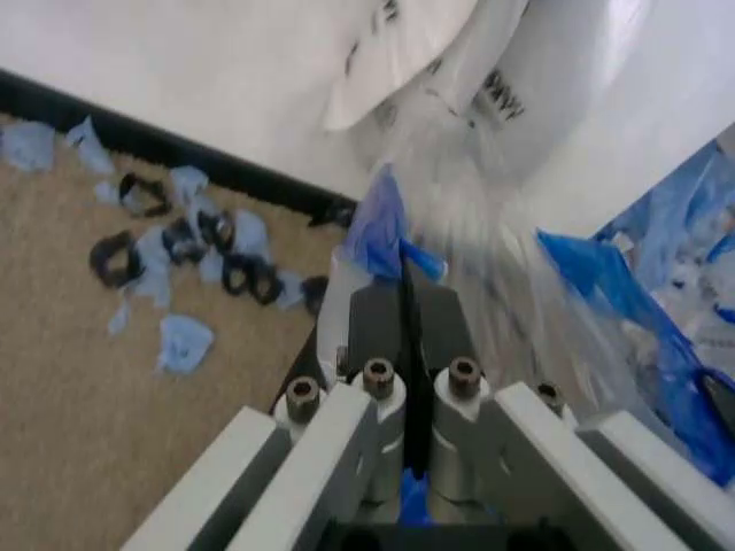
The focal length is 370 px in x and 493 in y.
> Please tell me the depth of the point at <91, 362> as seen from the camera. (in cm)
41.4 centimeters.
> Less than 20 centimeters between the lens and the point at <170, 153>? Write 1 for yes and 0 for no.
0
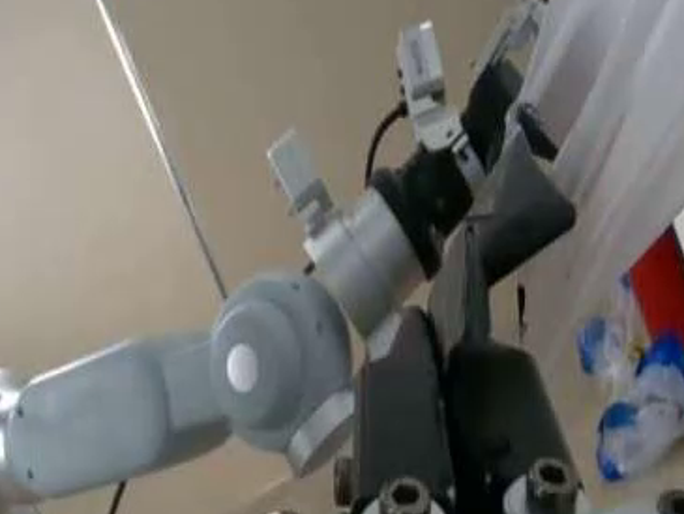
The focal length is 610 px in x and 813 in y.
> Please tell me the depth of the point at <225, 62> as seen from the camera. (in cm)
222.2 centimeters.
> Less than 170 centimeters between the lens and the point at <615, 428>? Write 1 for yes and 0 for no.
1
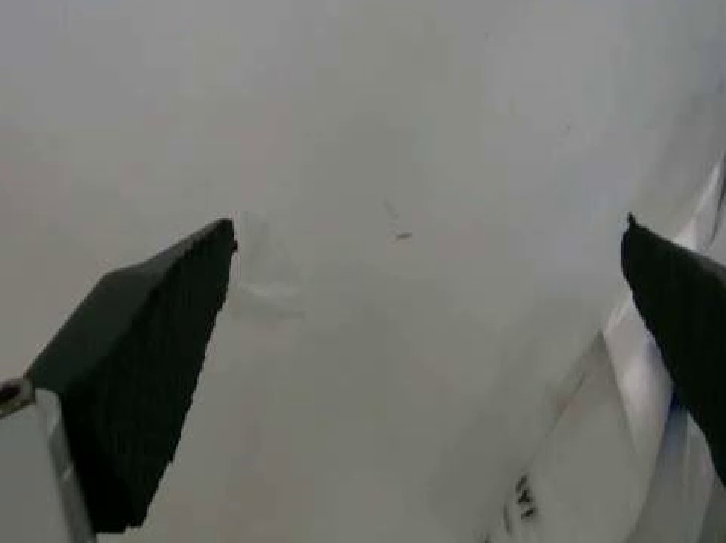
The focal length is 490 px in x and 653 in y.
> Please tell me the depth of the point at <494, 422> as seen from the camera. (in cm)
45.9 centimeters.
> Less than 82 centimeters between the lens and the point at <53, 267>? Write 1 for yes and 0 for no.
1
